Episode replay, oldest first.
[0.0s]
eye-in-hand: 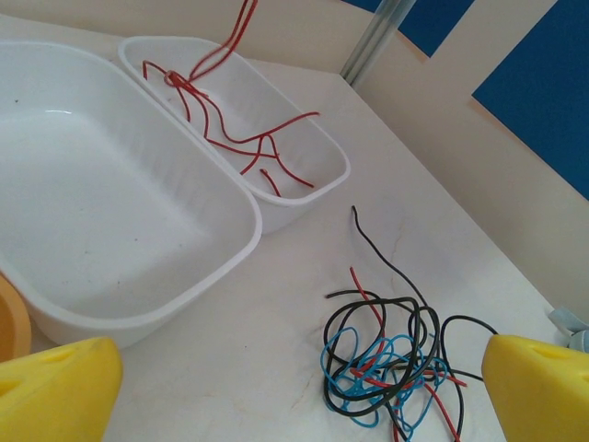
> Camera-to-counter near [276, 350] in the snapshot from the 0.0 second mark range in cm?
Approximately 28.3 cm.
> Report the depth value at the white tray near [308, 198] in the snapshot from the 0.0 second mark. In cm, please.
32.3 cm from the camera.
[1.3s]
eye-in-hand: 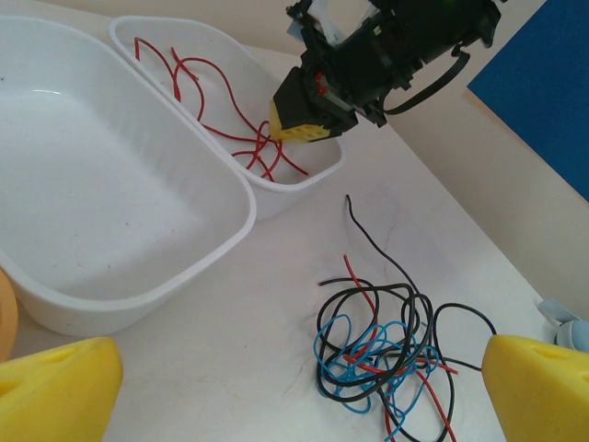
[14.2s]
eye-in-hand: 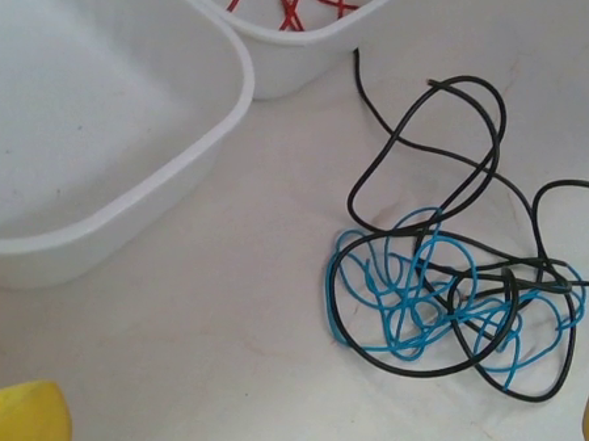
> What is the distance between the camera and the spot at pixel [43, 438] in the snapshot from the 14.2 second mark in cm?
The camera is 9.0 cm from the spot at pixel [43, 438] in the snapshot from the 14.2 second mark.
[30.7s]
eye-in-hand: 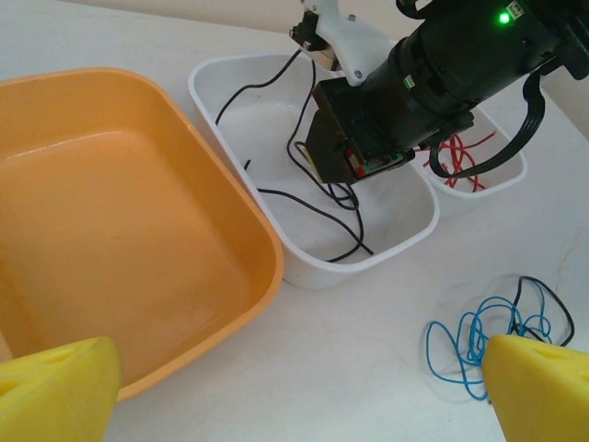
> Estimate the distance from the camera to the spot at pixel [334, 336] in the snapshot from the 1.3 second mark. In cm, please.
The depth is 31.2 cm.
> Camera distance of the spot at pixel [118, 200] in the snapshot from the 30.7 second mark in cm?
It's 30.0 cm away.
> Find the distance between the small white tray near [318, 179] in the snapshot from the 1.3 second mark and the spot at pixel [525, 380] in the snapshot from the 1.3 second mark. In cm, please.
I get 26.9 cm.
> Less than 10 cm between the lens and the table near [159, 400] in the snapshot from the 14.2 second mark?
no
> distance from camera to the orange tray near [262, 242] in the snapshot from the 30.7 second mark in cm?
It's 26.0 cm away.
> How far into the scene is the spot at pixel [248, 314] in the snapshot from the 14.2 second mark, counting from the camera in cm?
The camera is 25.3 cm from the spot at pixel [248, 314] in the snapshot from the 14.2 second mark.
